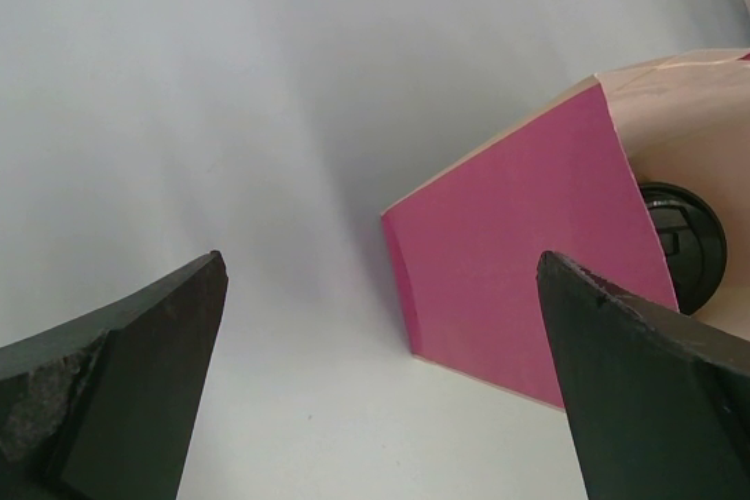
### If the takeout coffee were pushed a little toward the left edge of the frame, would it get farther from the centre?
no

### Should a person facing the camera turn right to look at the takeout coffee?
no

